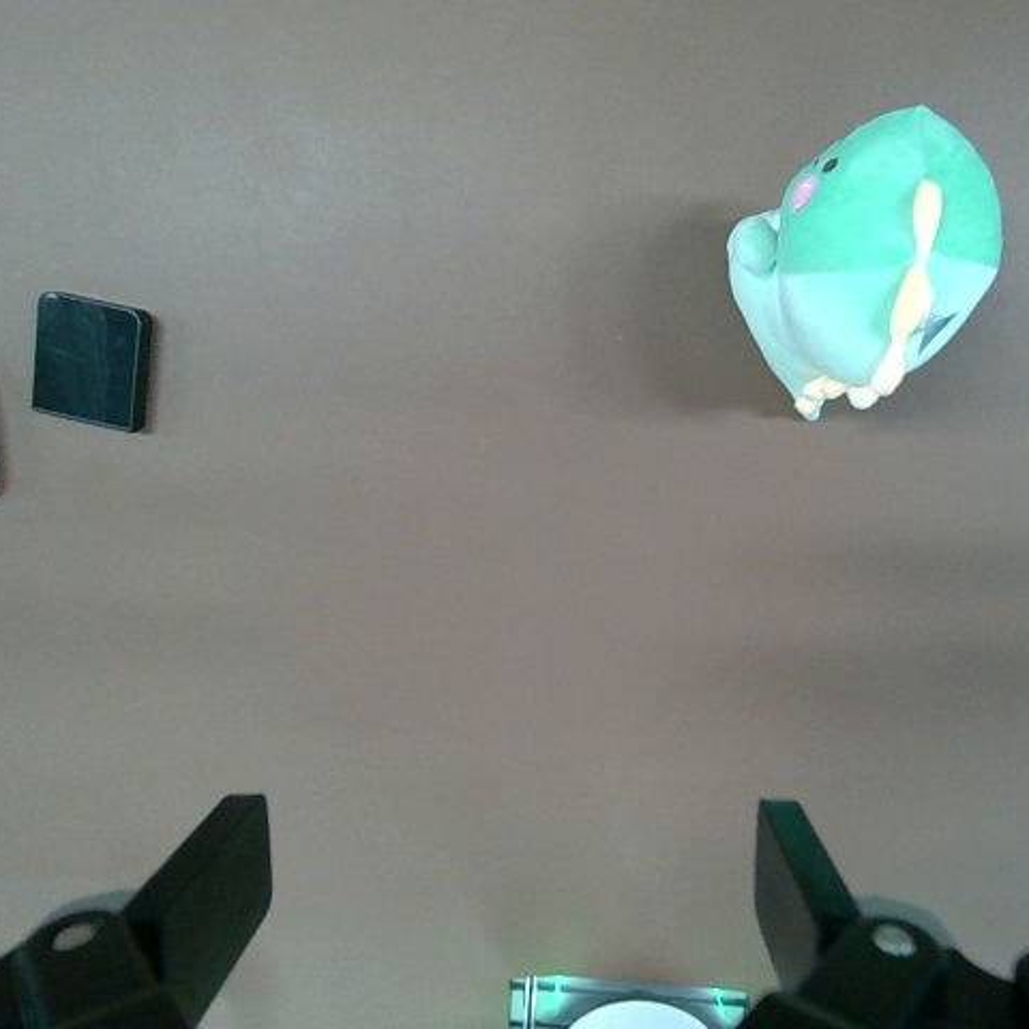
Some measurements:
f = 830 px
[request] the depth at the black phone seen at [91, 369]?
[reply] 56.6 centimeters
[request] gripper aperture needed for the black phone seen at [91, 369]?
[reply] 7.8 centimeters
